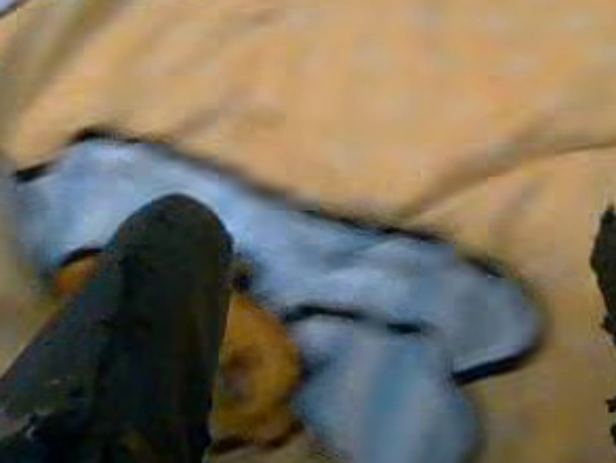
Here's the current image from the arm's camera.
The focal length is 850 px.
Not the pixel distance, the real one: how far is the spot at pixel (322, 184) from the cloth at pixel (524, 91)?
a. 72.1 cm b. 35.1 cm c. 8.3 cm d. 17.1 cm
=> c.
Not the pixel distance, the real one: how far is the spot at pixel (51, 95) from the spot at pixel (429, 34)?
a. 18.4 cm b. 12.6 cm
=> a.
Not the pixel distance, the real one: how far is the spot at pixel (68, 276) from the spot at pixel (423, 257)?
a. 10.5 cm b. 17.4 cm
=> b.
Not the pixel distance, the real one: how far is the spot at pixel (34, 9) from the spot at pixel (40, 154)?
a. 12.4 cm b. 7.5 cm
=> b.
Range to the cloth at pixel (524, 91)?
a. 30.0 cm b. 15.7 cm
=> a.
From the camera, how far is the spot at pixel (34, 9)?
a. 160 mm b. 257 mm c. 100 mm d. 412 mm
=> d.
